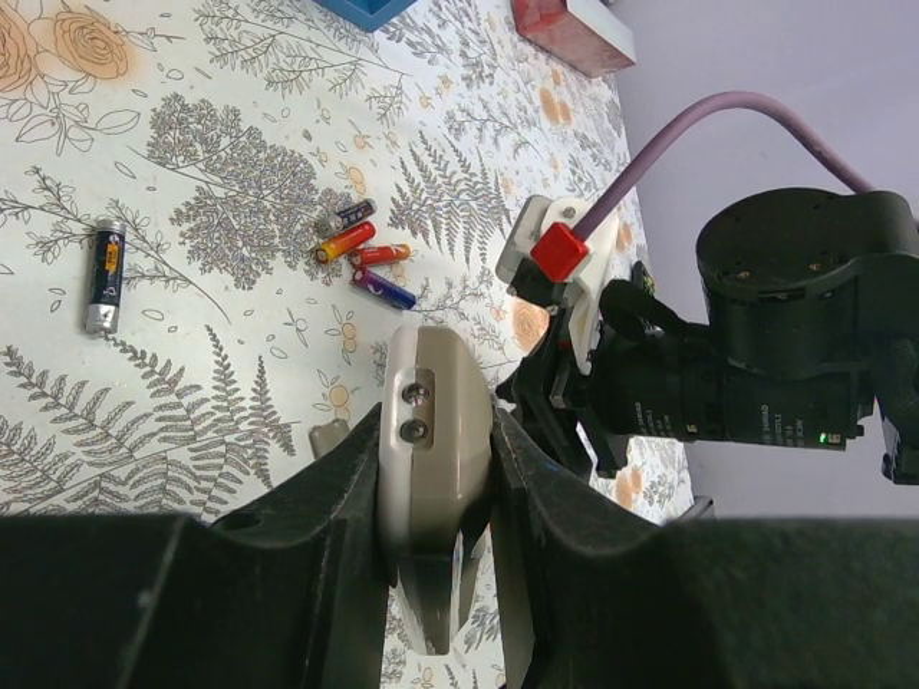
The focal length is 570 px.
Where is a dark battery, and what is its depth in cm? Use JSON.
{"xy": [105, 277], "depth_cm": 20.3}
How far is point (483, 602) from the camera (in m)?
0.357
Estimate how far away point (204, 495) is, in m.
0.227
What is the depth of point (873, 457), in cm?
67.1
